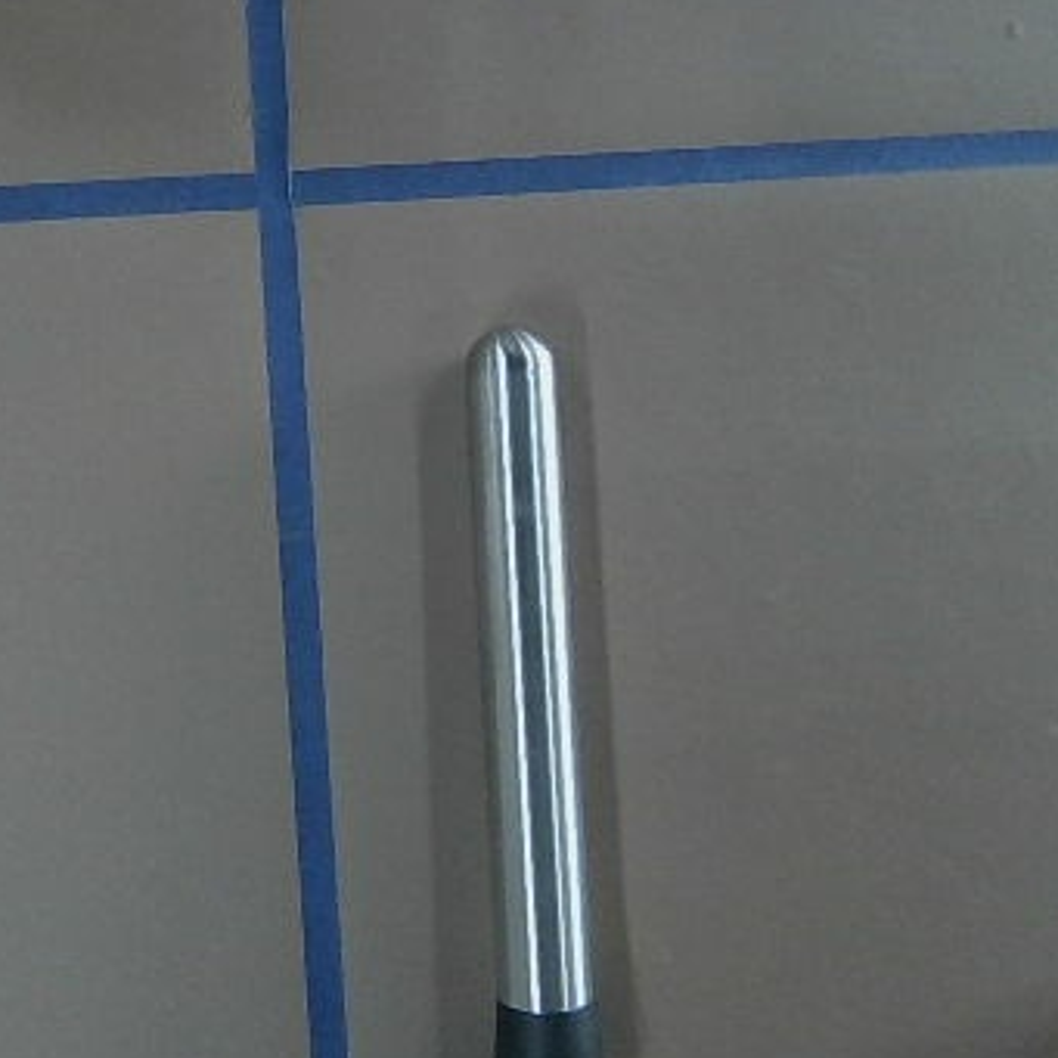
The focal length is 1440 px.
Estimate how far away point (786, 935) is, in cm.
38.9
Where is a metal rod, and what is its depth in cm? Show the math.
Pixel: (510, 373)
Endpoints: (511, 329), (547, 1011)
Span in pixels = sqrt((547 - 511)^2 + (1011 - 329)^2) = 683 px
Physical span ≈ 17.3 cm
Depth = focal length * physical span / span in pixels = 1440 * 17.3 / 683 = 36.5 cm
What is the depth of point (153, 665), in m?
0.381
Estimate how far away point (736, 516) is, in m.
0.390
